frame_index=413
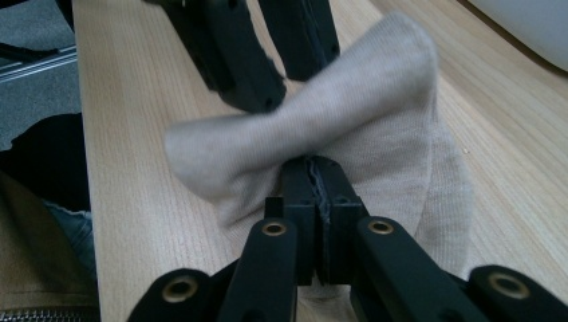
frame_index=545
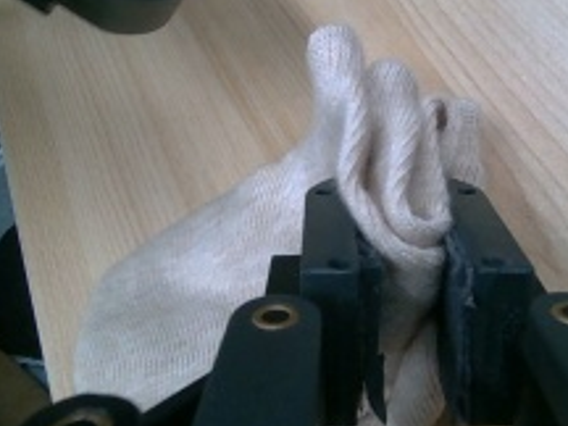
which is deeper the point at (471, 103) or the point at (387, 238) the point at (471, 103)
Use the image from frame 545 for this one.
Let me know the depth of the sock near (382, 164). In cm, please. around 8.6 cm
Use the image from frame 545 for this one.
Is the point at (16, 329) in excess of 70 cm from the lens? no
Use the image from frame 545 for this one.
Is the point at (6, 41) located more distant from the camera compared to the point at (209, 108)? yes
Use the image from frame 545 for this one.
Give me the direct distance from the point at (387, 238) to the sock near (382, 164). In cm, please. around 1.3 cm
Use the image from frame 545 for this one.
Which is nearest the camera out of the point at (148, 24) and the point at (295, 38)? the point at (148, 24)
